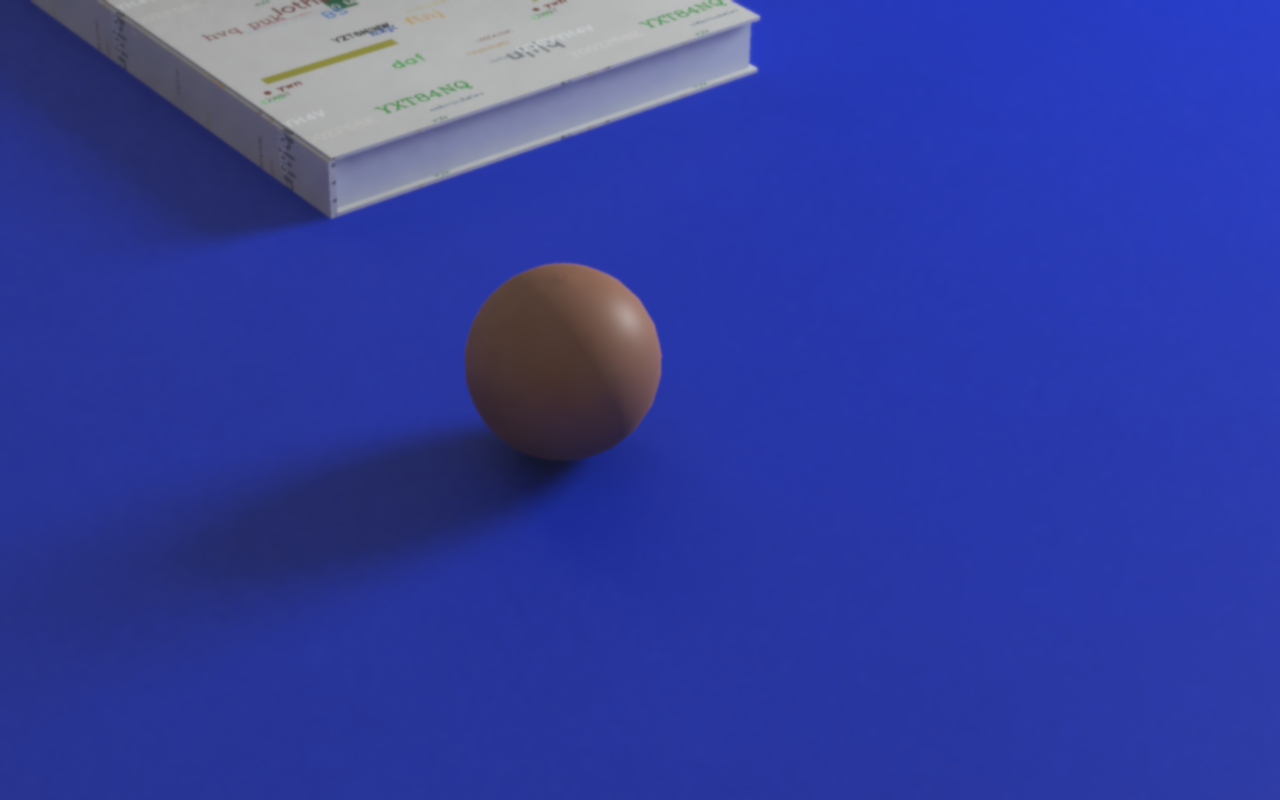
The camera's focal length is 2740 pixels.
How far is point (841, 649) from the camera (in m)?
0.55
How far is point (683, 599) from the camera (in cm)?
56.0
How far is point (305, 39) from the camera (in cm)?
73.8
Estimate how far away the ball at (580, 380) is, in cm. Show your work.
Physical size ~ 4.2 cm
Edge pixels: (493, 292), (631, 431)
Apparent size = sqrt((631 - 493)**2 + (431 - 292)**2) = 196 px
Distance from the camera = focal length * physical size / apparent size = 2740 * 4.2 / 196 = 58.7 cm
